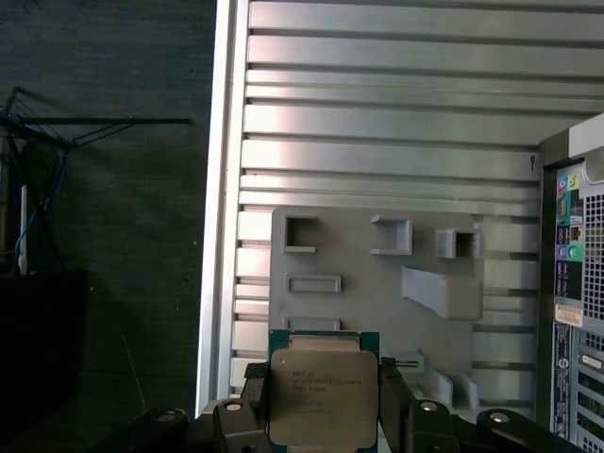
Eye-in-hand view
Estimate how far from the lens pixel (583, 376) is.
About 36.6 centimetres

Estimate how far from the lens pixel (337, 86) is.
About 41.7 centimetres

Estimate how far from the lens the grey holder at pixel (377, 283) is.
About 40.0 centimetres

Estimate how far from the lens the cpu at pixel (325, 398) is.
About 14.8 centimetres

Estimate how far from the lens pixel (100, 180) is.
About 129.7 centimetres

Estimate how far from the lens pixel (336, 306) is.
About 39.9 centimetres

